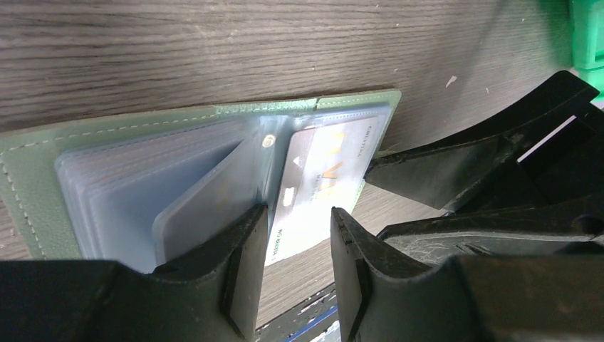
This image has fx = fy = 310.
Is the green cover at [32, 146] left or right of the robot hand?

Left

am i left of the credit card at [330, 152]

Yep

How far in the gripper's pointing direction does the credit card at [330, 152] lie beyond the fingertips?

0.9 in

